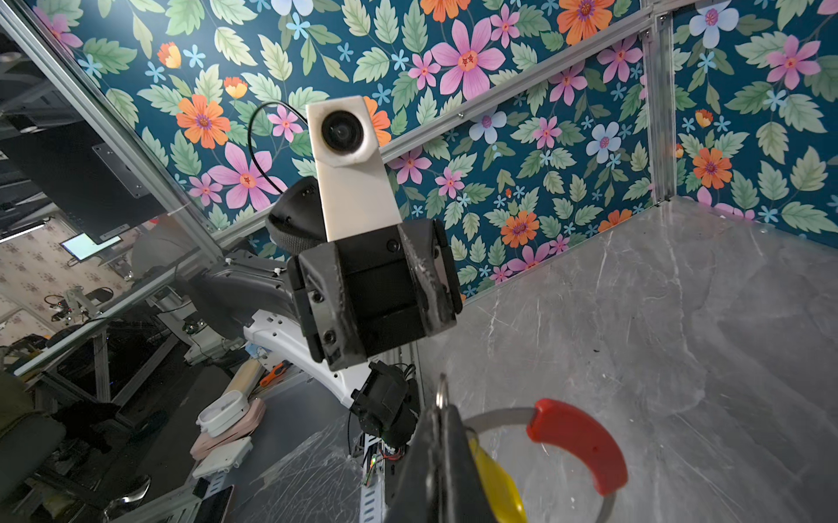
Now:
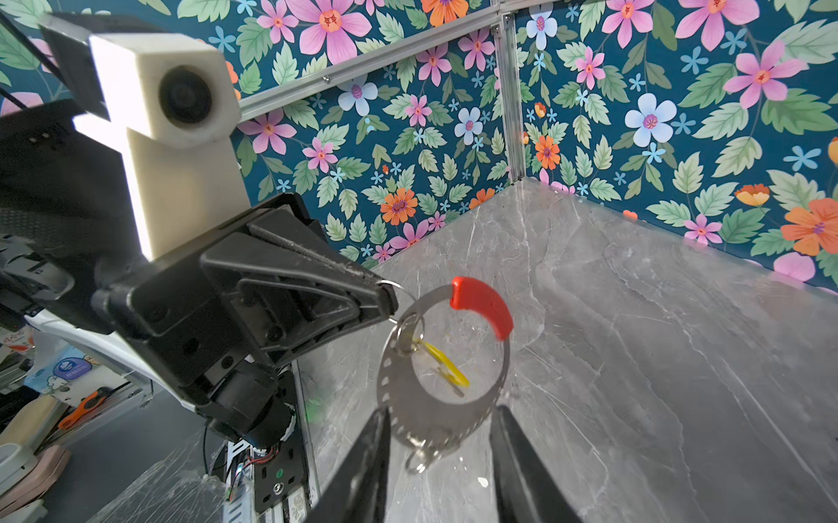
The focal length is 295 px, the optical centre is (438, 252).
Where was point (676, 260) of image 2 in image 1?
out of view
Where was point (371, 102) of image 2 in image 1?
[499, 130]
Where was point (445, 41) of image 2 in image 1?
[583, 58]
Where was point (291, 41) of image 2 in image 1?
[433, 85]
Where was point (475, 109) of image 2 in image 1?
[613, 123]
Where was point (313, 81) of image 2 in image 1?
[449, 118]
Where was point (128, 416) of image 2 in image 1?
[299, 387]
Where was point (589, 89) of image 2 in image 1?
[790, 89]
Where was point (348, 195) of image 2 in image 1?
[471, 219]
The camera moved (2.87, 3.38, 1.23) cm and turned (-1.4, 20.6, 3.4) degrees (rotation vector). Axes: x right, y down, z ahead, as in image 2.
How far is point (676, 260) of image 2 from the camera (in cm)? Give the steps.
Same point in image 1: out of view, so can't triangulate
Estimated depth ≈ 51.7 cm
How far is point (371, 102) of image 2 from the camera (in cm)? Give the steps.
Same point in image 1: (499, 130)
Lens distortion: small, but non-square pixels can throw off triangulation
Estimated depth ≈ 64.6 cm
